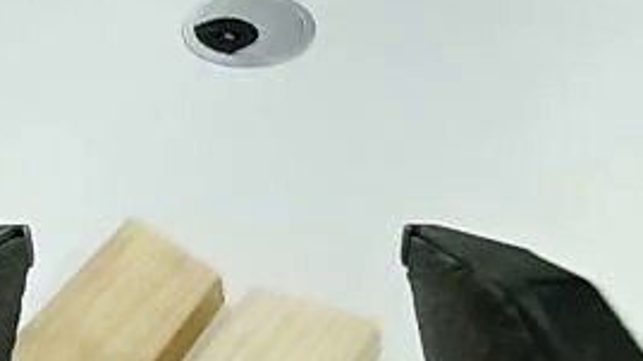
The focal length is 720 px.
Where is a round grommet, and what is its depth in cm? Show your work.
Position in the image: (252, 27)
Edges: (185, 29), (314, 29)
Span in the image = 314 - 185 = 129 px
Physical span ≈ 5.7 cm
Depth = focal length * physical span / span in the image = 720 * 5.7 / 129 = 31.8 cm
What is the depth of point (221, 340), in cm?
18.5
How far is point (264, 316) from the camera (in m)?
0.189
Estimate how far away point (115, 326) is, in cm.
19.1
